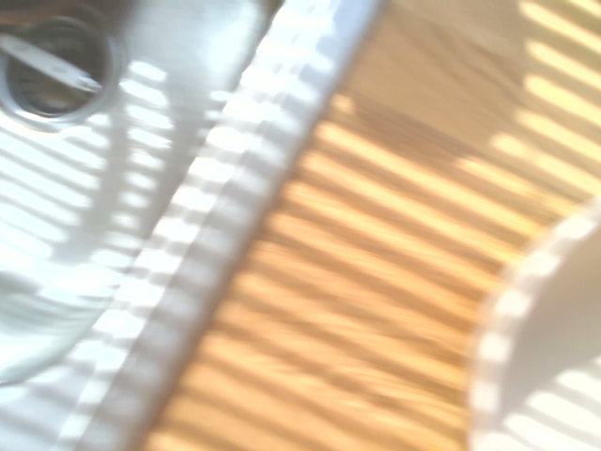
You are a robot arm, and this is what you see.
Question: Find the distance between the surface at (x=298, y=187) and the camera. In cm, please.
Answer: 29

Question: Distance of the surface at (x=494, y=341) from the lens? In cm, please.
Answer: 21

Question: Estimate depth: the surface at (x=229, y=291). In cm, please.
Answer: 29

Question: I'd like the distance from the camera to the surface at (x=468, y=368). In cm, please.
Answer: 30

Question: What is the depth value of the surface at (x=536, y=84)? In cm, please.
Answer: 30

Question: What depth would a depth sensor at the camera report for the surface at (x=241, y=161)? In cm, please.
Answer: 29

